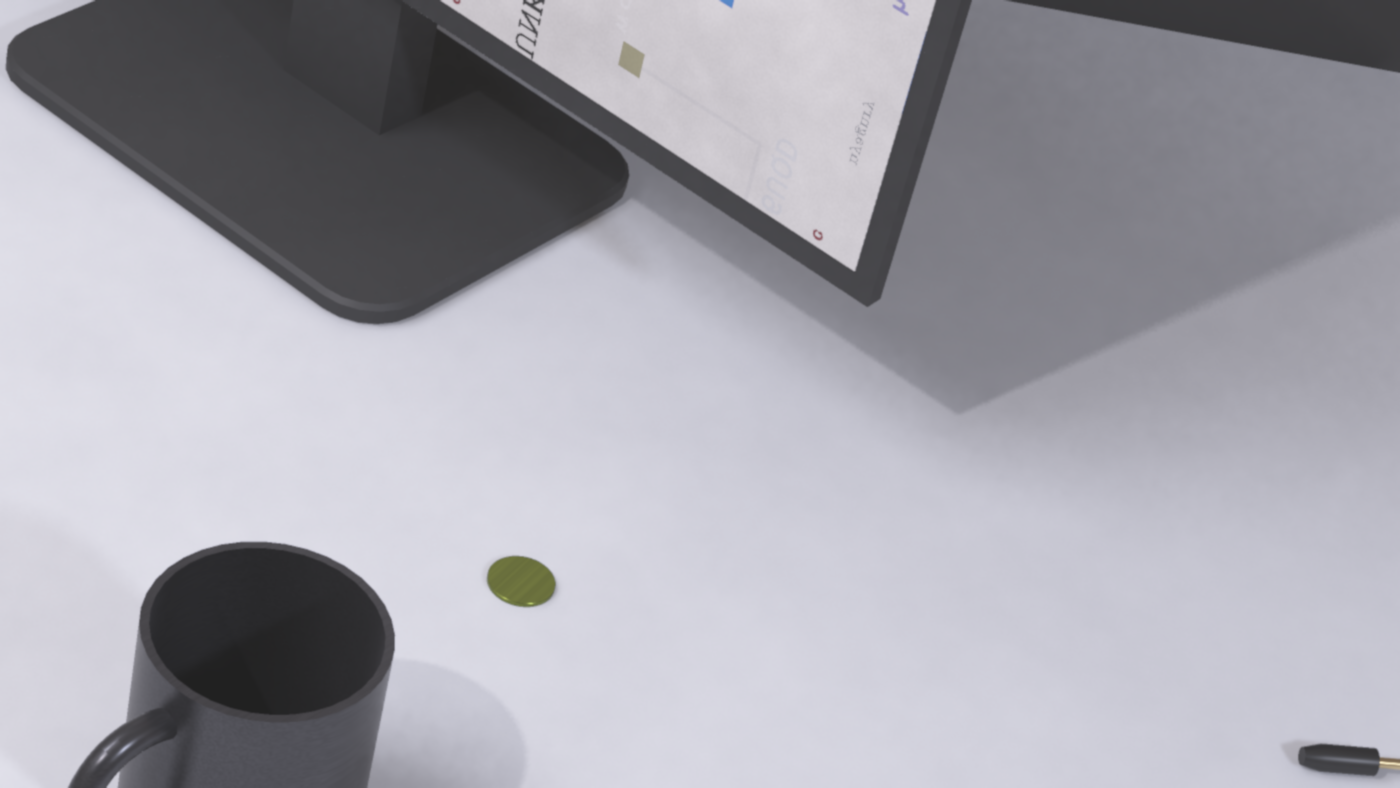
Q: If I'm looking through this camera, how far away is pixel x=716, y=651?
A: 110.7 centimeters
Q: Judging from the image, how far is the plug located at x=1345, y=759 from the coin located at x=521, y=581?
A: 29.8 centimeters
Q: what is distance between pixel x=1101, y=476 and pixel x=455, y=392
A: 25.3 centimeters
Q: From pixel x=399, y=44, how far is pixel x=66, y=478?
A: 24.9 centimeters
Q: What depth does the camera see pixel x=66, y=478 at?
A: 110.7 centimeters
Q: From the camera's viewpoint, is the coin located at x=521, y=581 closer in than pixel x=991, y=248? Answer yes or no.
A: Yes
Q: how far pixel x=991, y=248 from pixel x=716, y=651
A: 29.2 centimeters
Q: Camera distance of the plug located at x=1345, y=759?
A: 111.7 centimeters
